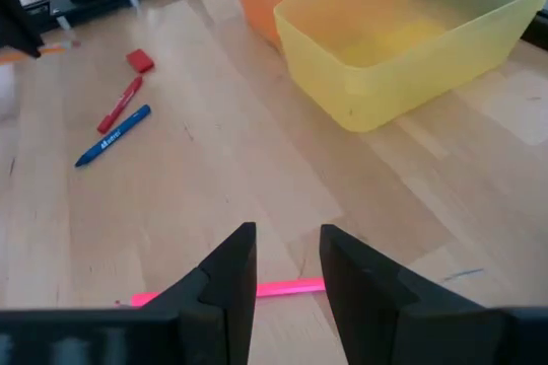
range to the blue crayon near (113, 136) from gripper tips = 0.253 m
